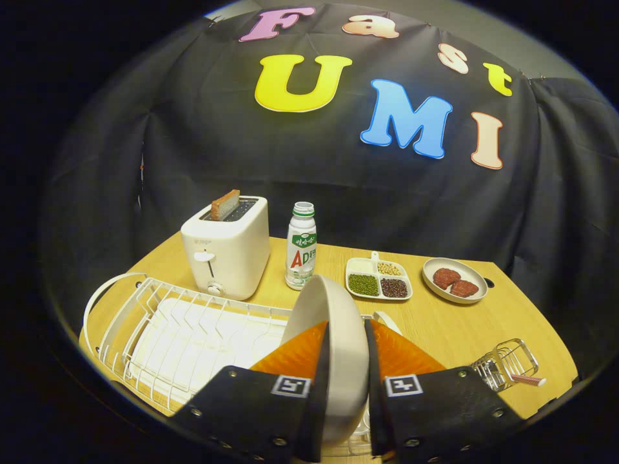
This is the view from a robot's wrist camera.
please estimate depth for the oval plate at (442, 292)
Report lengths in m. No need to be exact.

0.39m

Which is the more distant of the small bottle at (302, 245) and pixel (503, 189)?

Pixel (503, 189)

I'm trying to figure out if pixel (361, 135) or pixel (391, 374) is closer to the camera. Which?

Pixel (391, 374)

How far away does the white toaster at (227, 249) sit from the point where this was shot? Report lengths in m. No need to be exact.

0.31m

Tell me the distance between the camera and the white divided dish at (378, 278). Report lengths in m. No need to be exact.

0.46m

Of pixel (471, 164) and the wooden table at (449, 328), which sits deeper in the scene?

Pixel (471, 164)

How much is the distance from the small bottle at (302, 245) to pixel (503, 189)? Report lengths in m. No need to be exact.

0.92m

